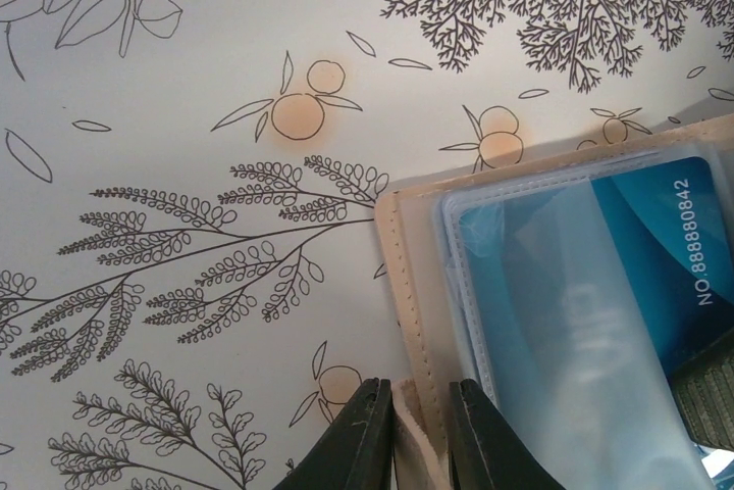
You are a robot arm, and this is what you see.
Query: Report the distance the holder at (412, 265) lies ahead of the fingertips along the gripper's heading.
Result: 16 millimetres.
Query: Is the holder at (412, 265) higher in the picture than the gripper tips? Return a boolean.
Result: True.
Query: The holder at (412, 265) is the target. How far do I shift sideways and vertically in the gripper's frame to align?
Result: 2 millimetres to the left, 25 millimetres up.
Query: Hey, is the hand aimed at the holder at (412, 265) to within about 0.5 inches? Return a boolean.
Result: False
